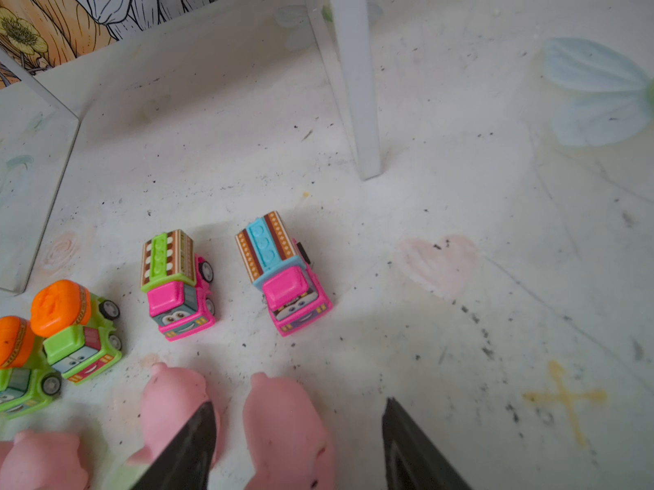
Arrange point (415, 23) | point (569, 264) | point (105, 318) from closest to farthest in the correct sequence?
point (569, 264), point (105, 318), point (415, 23)

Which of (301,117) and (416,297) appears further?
(301,117)

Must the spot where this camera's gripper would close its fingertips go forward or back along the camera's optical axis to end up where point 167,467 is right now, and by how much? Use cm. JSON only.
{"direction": "back", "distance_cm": 3.1}

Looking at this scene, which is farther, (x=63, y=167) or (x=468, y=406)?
(x=63, y=167)

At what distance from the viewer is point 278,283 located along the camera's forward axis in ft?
0.40

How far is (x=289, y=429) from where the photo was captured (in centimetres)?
10.1

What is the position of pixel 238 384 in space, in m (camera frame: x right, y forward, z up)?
(-0.046, 0.134, -0.067)

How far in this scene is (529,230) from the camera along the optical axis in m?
0.14

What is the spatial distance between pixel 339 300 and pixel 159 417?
0.10 m

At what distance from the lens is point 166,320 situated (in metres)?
0.13

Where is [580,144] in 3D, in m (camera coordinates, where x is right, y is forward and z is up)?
(0.128, 0.158, 0.047)

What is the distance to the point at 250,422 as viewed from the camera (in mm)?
105

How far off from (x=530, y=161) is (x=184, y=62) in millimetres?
329

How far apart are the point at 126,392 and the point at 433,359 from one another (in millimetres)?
165

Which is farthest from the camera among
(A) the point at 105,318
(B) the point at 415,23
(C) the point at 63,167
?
(C) the point at 63,167

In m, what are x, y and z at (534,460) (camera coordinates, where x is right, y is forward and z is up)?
(0.075, 0.104, -0.073)

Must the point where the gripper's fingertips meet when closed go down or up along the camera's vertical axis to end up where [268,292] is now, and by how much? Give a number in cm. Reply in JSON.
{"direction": "up", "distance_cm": 3.5}

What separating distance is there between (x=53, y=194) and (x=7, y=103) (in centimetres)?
29.0

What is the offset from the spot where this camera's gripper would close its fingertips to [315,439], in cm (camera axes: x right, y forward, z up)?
(0.6, 0.8, -1.3)

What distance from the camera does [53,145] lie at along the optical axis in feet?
0.93

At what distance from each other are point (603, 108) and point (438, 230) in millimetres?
106

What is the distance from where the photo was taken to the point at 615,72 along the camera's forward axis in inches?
6.83

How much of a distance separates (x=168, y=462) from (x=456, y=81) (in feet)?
0.77

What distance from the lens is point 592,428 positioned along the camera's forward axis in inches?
4.18

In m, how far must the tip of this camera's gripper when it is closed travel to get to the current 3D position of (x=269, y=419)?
0.02

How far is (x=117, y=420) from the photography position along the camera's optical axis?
0.14 meters

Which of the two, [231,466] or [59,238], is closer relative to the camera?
[231,466]
